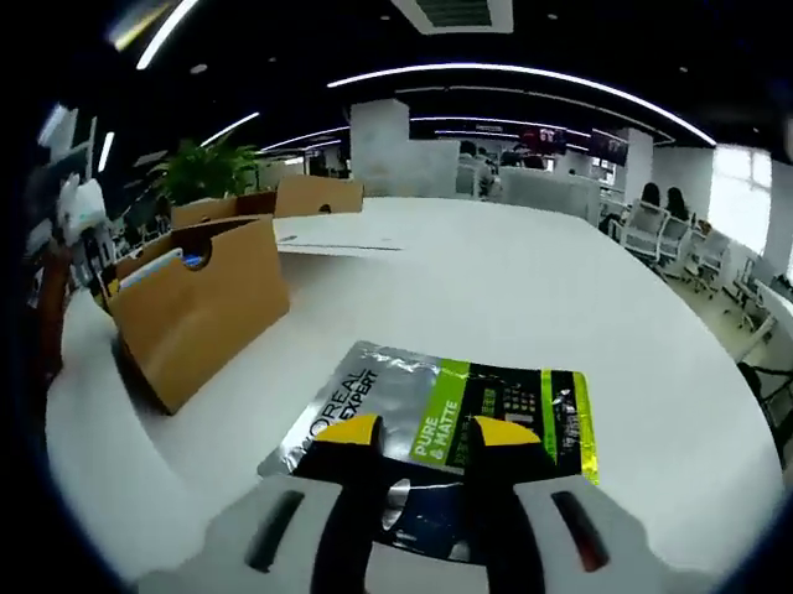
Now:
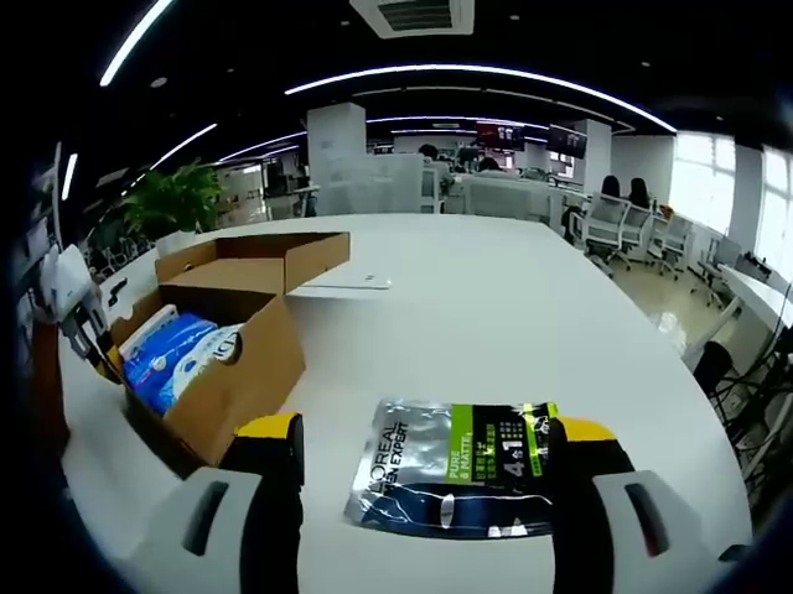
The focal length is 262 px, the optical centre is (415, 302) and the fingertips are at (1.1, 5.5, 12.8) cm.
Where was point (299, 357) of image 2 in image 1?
[282, 293]
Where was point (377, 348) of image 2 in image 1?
[371, 297]
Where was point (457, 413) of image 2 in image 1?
[448, 370]
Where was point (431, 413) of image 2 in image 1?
[413, 366]
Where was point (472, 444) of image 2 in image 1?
[459, 414]
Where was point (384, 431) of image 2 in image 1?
[347, 378]
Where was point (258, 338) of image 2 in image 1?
[232, 252]
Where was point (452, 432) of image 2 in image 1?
[435, 393]
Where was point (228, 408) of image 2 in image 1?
[182, 317]
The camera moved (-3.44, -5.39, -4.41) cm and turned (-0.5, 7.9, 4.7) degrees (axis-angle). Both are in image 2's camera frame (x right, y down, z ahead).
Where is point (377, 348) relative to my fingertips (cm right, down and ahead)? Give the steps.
Same point in image 1: (371, 297)
Lens distortion: small
Corrected for the turn = (371, 297) rotated by (0.5, -7.9, -4.7) degrees = (332, 300)
Shift in y = 300 - 348 = -48 px
Pixels from centre = 300 - 302 = -2 px
Depth = (focal length · move down - pixels from centre · move ahead) / shift = (262 · (-5.39) - (-2) · (-4.41)) / (-48) = (-1412.18 - 8.82) / (-48) = -1421 / (-48) = 29.6 cm
Right of the camera = (x - centre x) · depth / focal length = (377 - 415) · 29.6 / 262 = -4.3 cm
Down from the camera = (y - centre y) · depth / focal length = (348 - 302) · 29.6 / 262 = 5.2 cm
From the fingertips = (right, down, depth) - fingertips = (-4.3, 5.2, 29.6) - (1.1, 5.5, 12.8) = (-5.4, -0.3, 16.8) cm
Between the fingers? no
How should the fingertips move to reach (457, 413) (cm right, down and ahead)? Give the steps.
Same point in image 1: (448, 370)
Lens distortion: too large to triangulate
Depth by eye ≈ 20.7 cm
Right of the camera ≈ 3.6 cm
Down from the camera ≈ 9.6 cm
From the fingertips = (right, down, depth) - fingertips = (3.6, 9.6, 20.7) - (1.1, 5.5, 12.8) = (2.5, 4.1, 7.9) cm
Between the fingers? no
